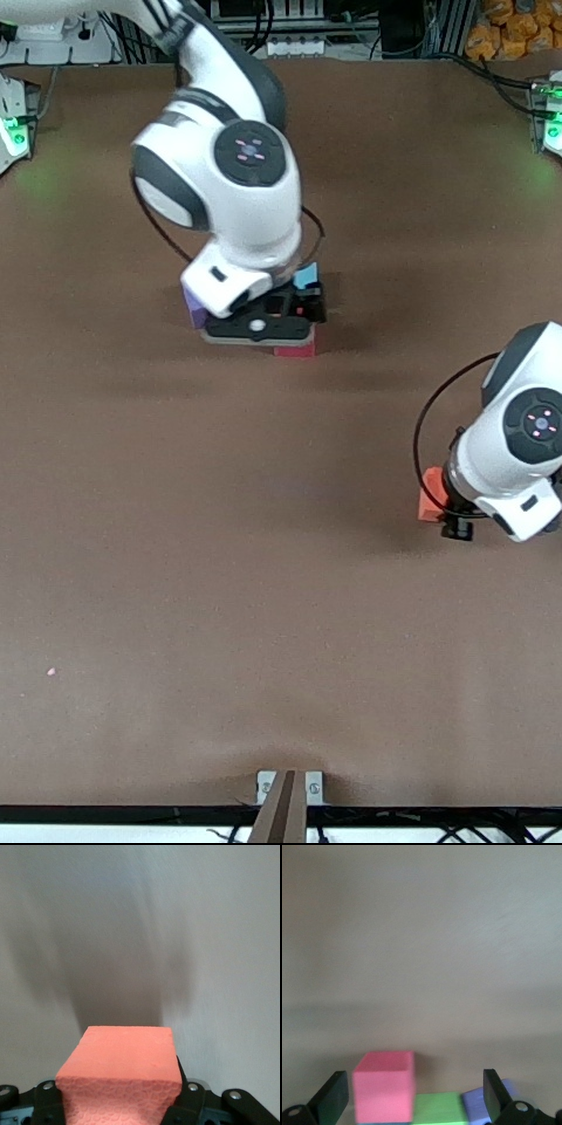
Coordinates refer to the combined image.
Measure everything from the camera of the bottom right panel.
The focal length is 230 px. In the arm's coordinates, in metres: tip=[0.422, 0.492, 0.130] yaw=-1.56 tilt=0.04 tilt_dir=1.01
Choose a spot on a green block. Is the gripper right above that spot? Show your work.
Green block: at (440, 1111)
Where the gripper would land: (426, 1026)
Offset right in the image: about 0.017 m
Offset up in the image: about -0.095 m
Image right, in the arm's axes = (cos(yaw), sin(yaw)) = (cos(-1.56), sin(-1.56)) = (0.011, -1.000)
Image up, in the arm's axes = (-sin(yaw), cos(yaw)) = (1.000, 0.011)
Move = offset right * image right + offset up * image up = 0.017 * (0.011, -1.000) + (-0.095) * (1.000, 0.011) = (-0.095, -0.018) m
New position = tip + move = (0.422, 0.492) + (-0.095, -0.018) = (0.327, 0.474) m
Distance to move = sqrt((-0.095)^2 + (-0.018)^2) = 0.097 m
Lined up (within 0.02 m)? 0.097 >= 0.02, so no
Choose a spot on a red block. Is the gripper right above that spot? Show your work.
Red block: at (384, 1095)
Where the gripper would land: (426, 1026)
Offset right in the image: about -0.043 m
Offset up in the image: about -0.061 m
Image right, in the arm's axes = (cos(yaw), sin(yaw)) = (cos(-1.56), sin(-1.56)) = (0.011, -1.000)
Image up, in the arm's axes = (-sin(yaw), cos(yaw)) = (1.000, 0.011)
Move = offset right * image right + offset up * image up = -0.043 * (0.011, -1.000) + (-0.061) * (1.000, 0.011) = (-0.061, 0.042) m
New position = tip + move = (0.422, 0.492) + (-0.061, 0.042) = (0.361, 0.534) m
Distance to move = sqrt((-0.061)^2 + 0.042^2) = 0.074 m
Lined up (within 0.02 m)? 0.074 >= 0.02, so no
